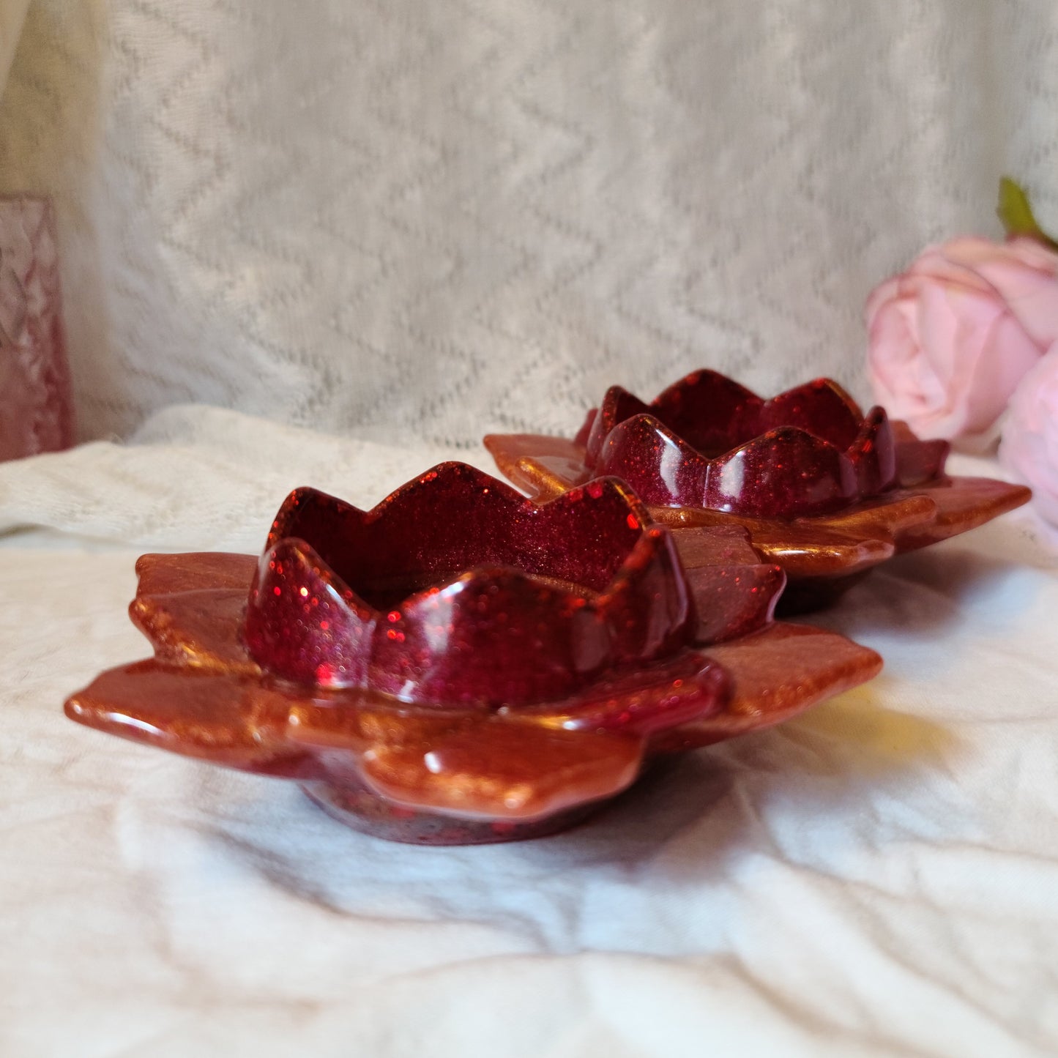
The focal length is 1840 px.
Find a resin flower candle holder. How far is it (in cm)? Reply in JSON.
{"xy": [466, 654], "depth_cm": 27.4}
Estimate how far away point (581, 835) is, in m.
0.300
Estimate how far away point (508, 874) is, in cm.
29.0
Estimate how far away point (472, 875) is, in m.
0.290
